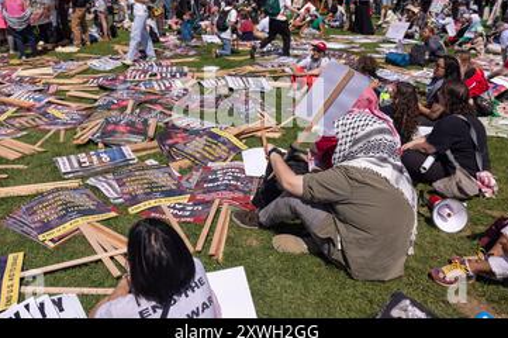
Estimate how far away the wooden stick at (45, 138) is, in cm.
687.7
